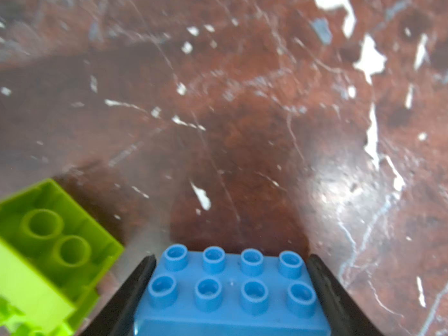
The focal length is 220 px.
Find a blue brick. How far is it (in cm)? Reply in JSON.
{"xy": [198, 287], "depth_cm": 7.4}
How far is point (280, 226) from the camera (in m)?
0.097
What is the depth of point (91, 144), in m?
0.097
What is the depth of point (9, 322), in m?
0.099
